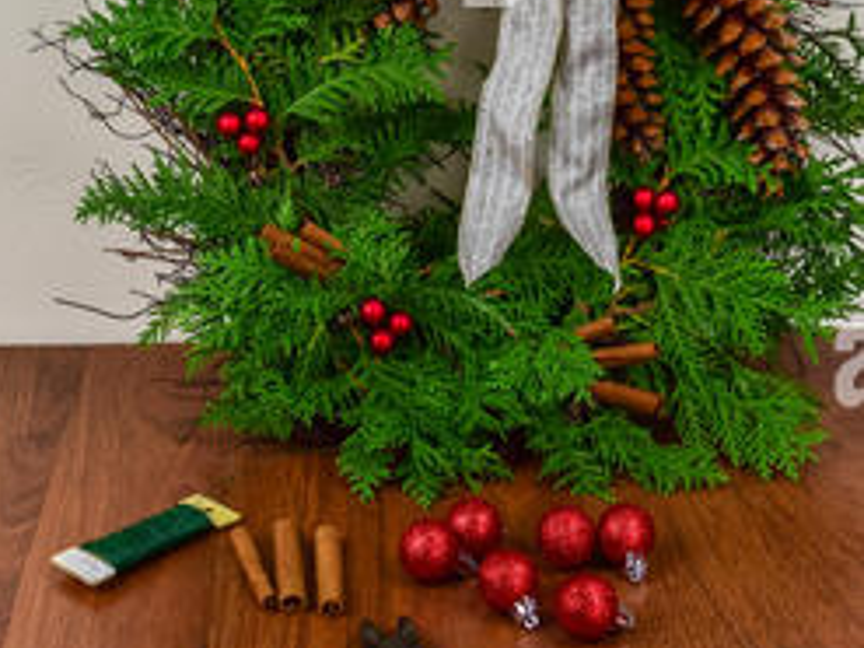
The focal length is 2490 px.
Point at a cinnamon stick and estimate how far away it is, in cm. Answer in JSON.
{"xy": [288, 565], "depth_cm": 125.6}
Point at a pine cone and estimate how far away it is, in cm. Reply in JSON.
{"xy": [739, 36], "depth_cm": 136.6}
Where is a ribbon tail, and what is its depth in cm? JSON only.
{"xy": [508, 120], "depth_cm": 134.9}
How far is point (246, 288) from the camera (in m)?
1.33
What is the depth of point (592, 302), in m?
1.38
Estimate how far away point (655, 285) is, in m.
1.39
